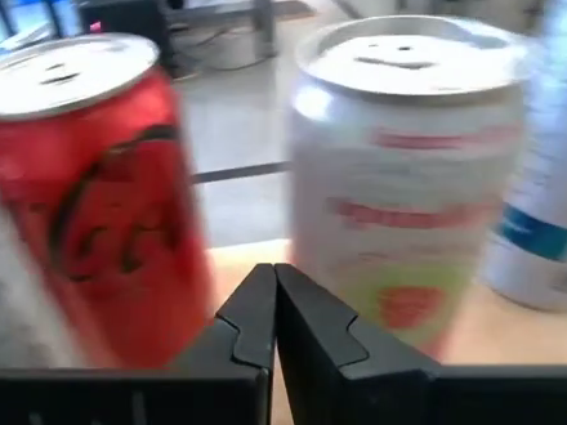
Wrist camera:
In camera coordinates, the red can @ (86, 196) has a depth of 10.6 centimeters.
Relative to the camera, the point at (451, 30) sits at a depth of 12.0 centimeters.
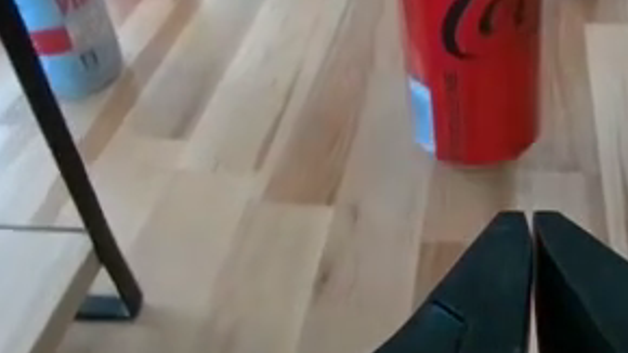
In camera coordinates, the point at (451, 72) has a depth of 29.6 centimeters.
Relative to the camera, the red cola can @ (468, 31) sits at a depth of 28.0 centimeters.
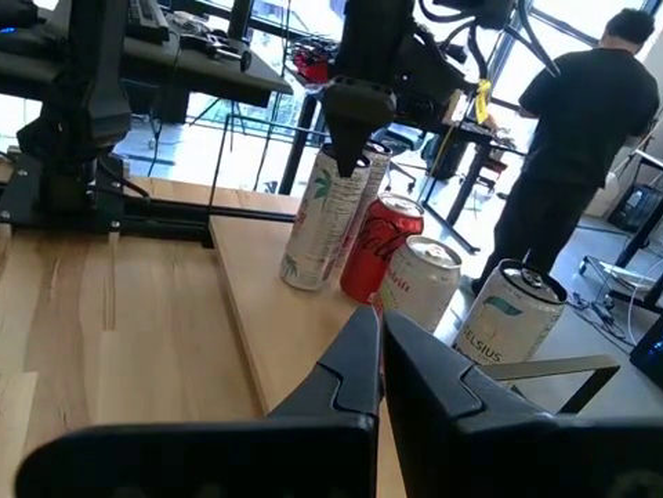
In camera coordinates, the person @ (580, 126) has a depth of 170.8 centimeters.
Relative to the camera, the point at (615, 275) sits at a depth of 309.0 centimeters.
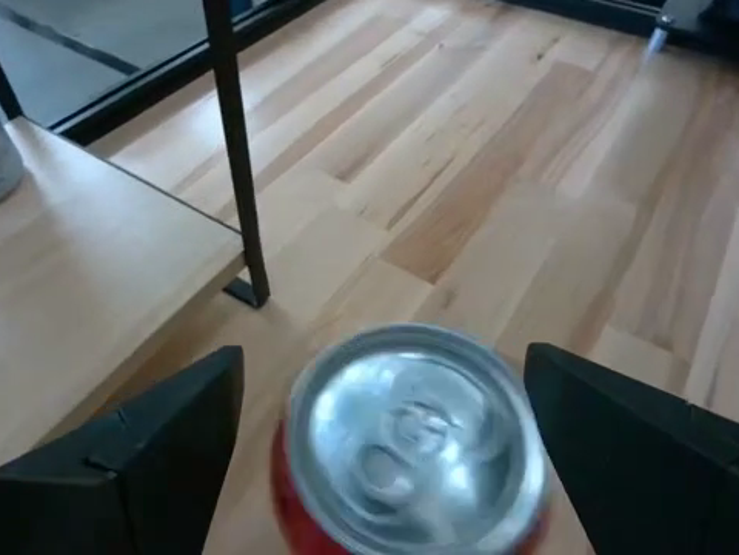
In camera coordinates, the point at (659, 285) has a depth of 29.4 centimeters.
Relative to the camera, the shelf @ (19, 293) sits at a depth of 21.8 centimeters.
